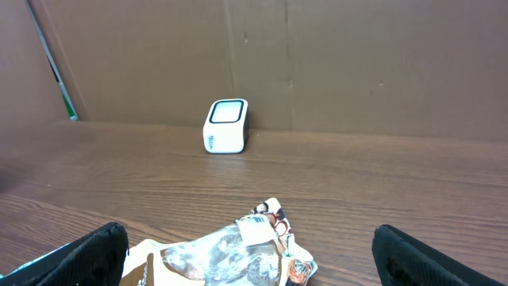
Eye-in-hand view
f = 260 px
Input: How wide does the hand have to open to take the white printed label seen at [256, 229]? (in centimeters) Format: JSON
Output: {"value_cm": 3.7}
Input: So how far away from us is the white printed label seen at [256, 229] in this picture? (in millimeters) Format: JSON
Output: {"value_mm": 309}
